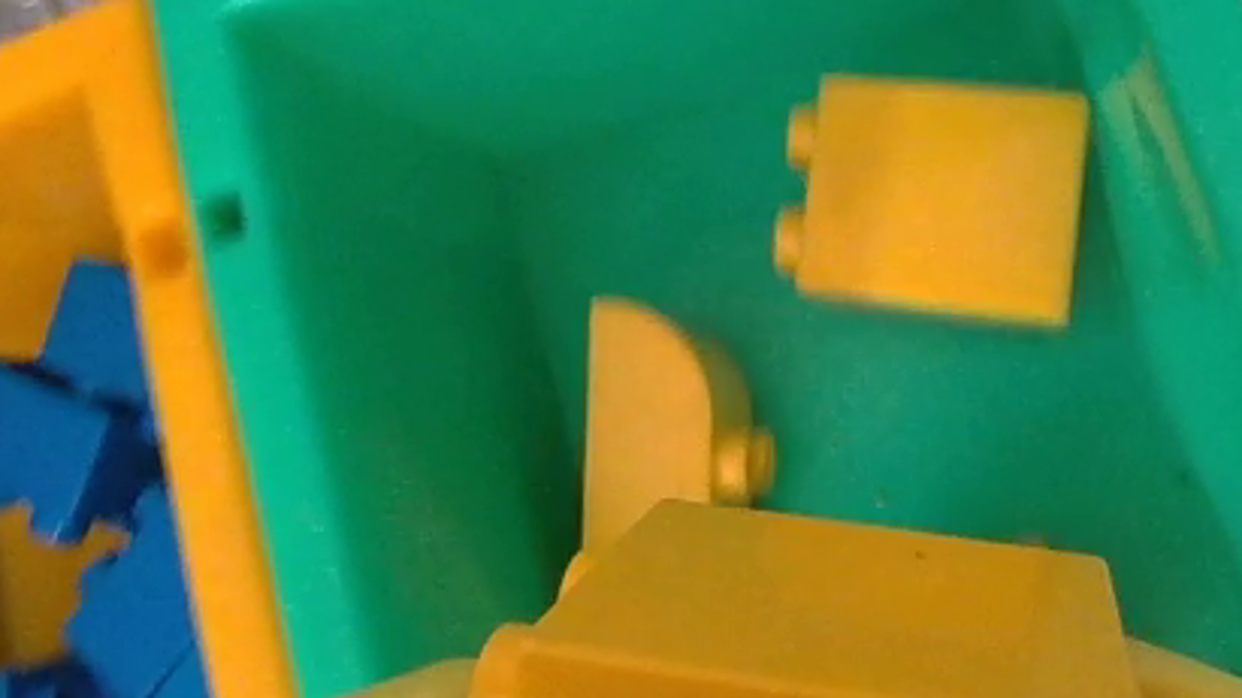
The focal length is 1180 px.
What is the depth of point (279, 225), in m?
0.14
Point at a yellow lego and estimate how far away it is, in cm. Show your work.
Pixel: (944, 188)
Edges: (808, 183), (1081, 212)
Apparent size = √((1081 − 808)² + (212 − 183)²) = 275 px
Actual size ≈ 3.9 cm
Depth = focal length × actual size ÷ apparent size = 1180 × 3.9 ÷ 275 = 16.7 cm
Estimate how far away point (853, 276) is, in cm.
16.9
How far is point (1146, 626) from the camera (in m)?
0.18
